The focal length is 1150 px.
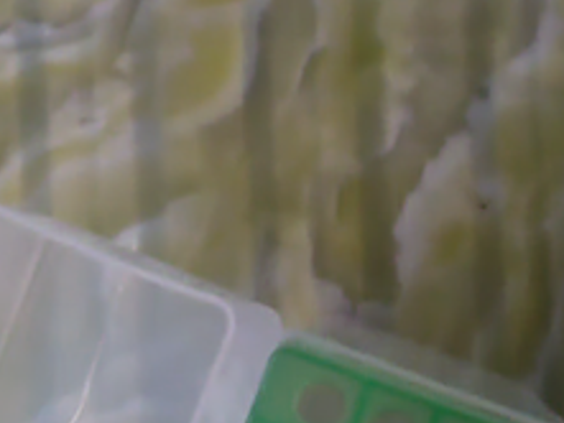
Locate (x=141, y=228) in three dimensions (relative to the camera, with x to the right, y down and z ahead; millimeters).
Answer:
(-49, 6, 413)

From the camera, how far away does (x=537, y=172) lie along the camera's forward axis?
0.398 m

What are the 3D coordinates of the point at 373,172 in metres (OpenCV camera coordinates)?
(0.032, -0.014, 0.404)

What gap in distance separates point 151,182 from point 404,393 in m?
0.170

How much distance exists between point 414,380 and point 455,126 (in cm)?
15.1

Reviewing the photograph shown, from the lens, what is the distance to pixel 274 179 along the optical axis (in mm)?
408

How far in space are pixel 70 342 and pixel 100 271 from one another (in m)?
0.027

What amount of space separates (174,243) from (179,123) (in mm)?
42

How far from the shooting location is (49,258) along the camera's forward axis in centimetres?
41.6

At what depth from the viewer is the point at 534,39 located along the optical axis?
39.9 centimetres

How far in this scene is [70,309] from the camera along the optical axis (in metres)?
0.414

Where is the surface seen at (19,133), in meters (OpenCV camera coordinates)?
(-0.091, -0.027, 0.418)

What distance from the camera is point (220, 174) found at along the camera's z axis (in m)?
0.410

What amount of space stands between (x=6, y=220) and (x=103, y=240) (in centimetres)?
3.5

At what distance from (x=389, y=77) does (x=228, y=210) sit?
0.241 feet

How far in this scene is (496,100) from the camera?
15.74 inches

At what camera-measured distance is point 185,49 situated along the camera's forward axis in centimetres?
41.2

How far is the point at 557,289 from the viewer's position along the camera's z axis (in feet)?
1.300
